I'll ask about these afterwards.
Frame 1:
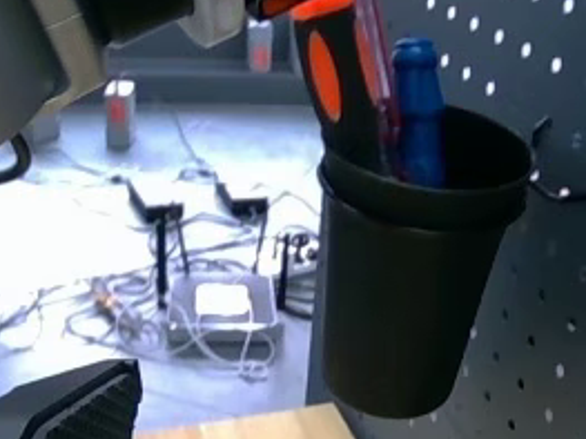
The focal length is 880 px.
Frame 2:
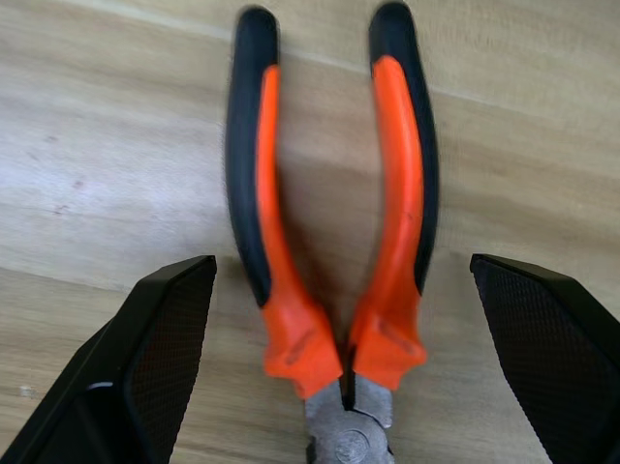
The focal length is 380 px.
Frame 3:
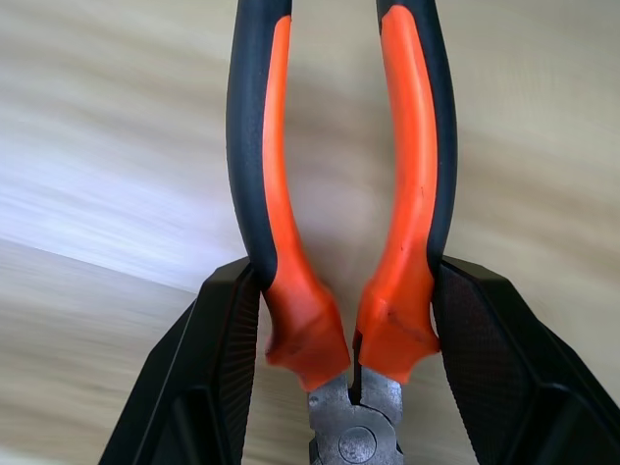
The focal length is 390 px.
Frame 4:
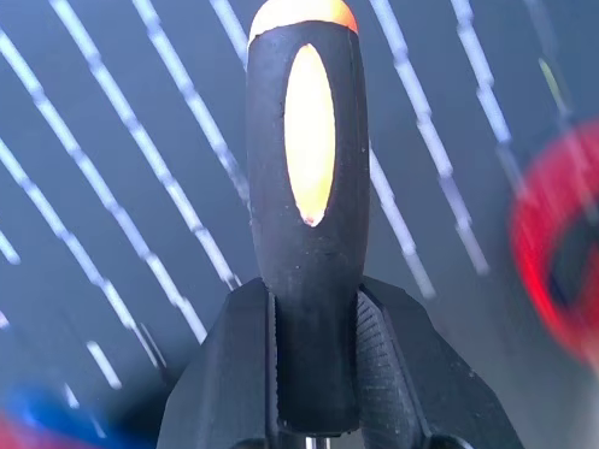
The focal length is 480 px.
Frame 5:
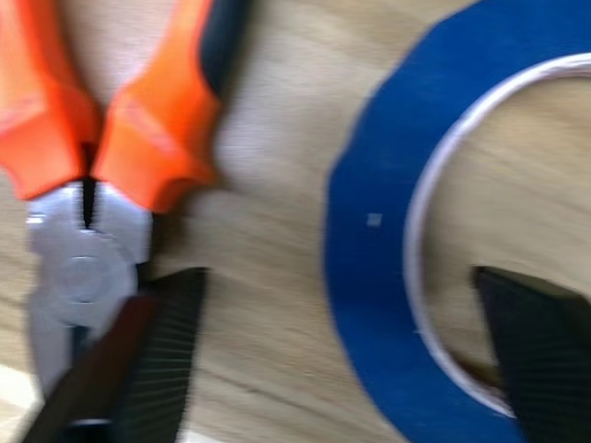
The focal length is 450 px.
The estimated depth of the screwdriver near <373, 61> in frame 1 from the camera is 29 centimeters.
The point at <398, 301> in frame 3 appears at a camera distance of 8 centimeters.
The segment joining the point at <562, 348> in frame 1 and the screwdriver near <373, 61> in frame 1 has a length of 14 centimeters.
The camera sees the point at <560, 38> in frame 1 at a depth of 33 centimeters.
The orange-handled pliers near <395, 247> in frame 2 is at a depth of 10 centimeters.
